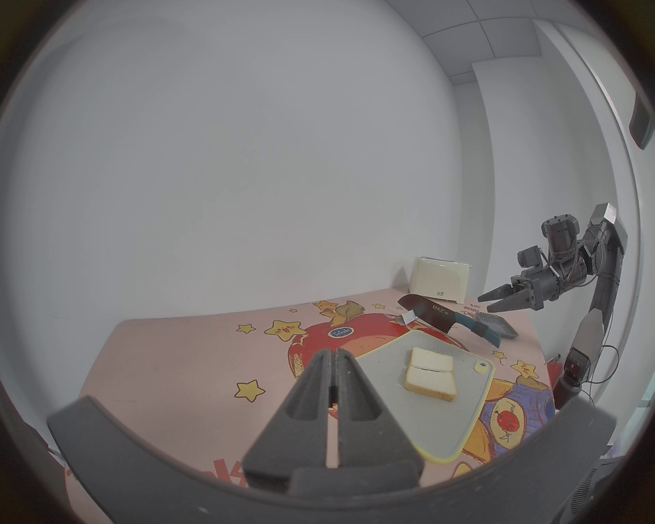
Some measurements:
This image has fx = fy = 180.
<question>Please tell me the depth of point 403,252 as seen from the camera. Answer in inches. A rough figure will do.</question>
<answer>about 31 inches</answer>
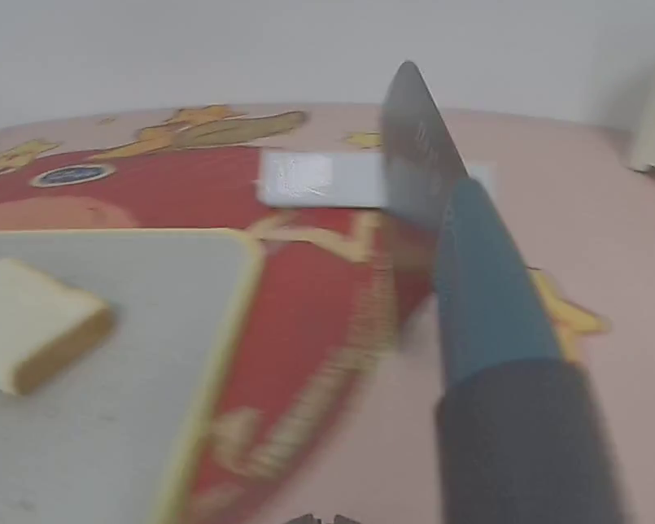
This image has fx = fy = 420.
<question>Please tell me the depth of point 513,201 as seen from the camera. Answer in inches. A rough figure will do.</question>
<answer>about 9 inches</answer>
